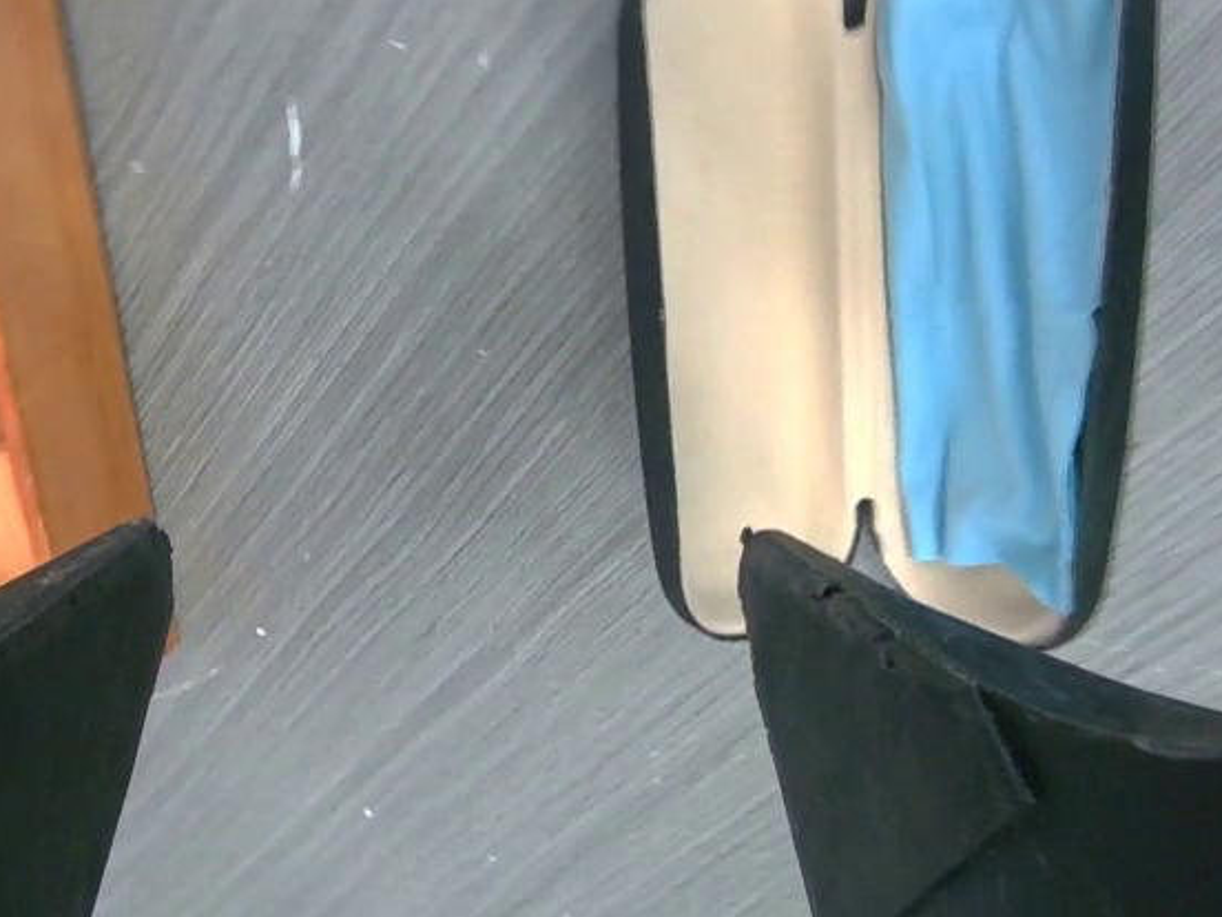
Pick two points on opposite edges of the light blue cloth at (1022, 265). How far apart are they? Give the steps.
Real size ≈ 4.4 cm
Edge pixels: (888, 265), (1101, 265)
Size in the image = 1101 − 888 = 213 px
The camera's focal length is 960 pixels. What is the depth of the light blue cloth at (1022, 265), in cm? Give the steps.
Distance from the camera = focal length × real size / size in the image = 960 × 4.4 / 213 = 19.8 cm
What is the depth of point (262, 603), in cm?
31.9
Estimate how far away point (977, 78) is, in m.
0.191
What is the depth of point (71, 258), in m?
0.291
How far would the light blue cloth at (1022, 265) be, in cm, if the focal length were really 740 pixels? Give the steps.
Distance from the camera = focal length × real size / size in the image = 740 × 4.4 / 213 = 15.3 cm
